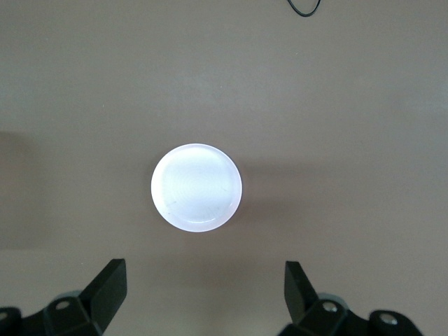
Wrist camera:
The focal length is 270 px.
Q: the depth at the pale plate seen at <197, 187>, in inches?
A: 22.4 in.
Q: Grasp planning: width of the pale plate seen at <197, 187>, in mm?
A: 186 mm.
